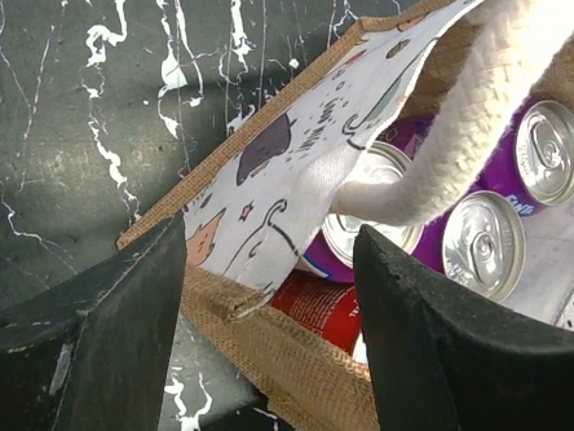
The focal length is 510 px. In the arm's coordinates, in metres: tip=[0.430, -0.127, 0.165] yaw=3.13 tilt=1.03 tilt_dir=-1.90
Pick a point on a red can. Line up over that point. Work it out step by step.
Red can: at (321, 304)
Spot straight below the gripper: (148, 221)
Error right in the picture ≈ 0.053 m
Error up in the picture ≈ -0.033 m
Picture right, in the arm's axes = (cos(yaw), sin(yaw)) = (cos(3.13), sin(3.13)) = (-1.000, 0.012)
Picture up, in the arm's axes = (-sin(yaw), cos(yaw)) = (-0.012, -1.000)
Move = error right × picture right + error up × picture up = 0.053 × (-1.000, 0.012) + (-0.033) × (-0.012, -1.000) = (-0.053, 0.034) m
New position = tip + move = (0.430, -0.127) + (-0.053, 0.034) = (0.377, -0.093) m
Distance to move = √((-0.053)² + 0.034²) = 0.063 m
Lined up before moving (within 0.02 m)? 0.063 ≥ 0.02, so no
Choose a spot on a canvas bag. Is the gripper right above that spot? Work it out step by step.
Canvas bag: at (314, 386)
Spot straight below the gripper: (148, 221)
Error right in the picture ≈ 0.040 m
Error up in the picture ≈ -0.062 m
Picture right, in the arm's axes = (cos(yaw), sin(yaw)) = (cos(3.13), sin(3.13)) = (-1.000, 0.012)
Picture up, in the arm's axes = (-sin(yaw), cos(yaw)) = (-0.012, -1.000)
Move = error right × picture right + error up × picture up = 0.040 × (-1.000, 0.012) + (-0.062) × (-0.012, -1.000) = (-0.039, 0.062) m
New position = tip + move = (0.430, -0.127) + (-0.039, 0.062) = (0.391, -0.065) m
Distance to move = √((-0.039)² + 0.062²) = 0.073 m
Lined up (within 0.02 m)? 0.073 ≥ 0.02, so no
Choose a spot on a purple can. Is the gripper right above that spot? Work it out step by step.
Purple can: at (535, 166)
Spot straight below the gripper: (148, 221)
Error right in the picture ≈ 0.162 m
Error up in the picture ≈ 0.029 m
Picture right, in the arm's axes = (cos(yaw), sin(yaw)) = (cos(3.13), sin(3.13)) = (-1.000, 0.012)
Picture up, in the arm's axes = (-sin(yaw), cos(yaw)) = (-0.012, -1.000)
Move = error right × picture right + error up × picture up = 0.162 × (-1.000, 0.012) + 0.029 × (-0.012, -1.000) = (-0.162, -0.027) m
New position = tip + move = (0.430, -0.127) + (-0.162, -0.027) = (0.268, -0.154) m
Distance to move = √((-0.162)² + (-0.027)²) = 0.164 m
Lined up (within 0.02 m)? 0.164 ≥ 0.02, so no
